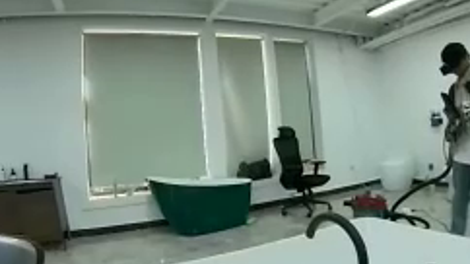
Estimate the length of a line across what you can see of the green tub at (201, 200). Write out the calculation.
Real size ≈ 107.7 cm
Edge pixels: (158, 206), (249, 206)
Size in the image = 249 − 158 = 91 px
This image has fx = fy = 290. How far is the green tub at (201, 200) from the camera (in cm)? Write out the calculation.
Depth = focal length × real size / size in the image = 290 × 107.7 / 91 = 343.2 cm
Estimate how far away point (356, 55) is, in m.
5.040
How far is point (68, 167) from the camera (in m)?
3.349
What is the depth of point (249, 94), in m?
4.379
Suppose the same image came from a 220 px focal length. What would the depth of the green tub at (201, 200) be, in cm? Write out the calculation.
Depth = focal length × real size / size in the image = 220 × 107.7 / 91 = 260.4 cm
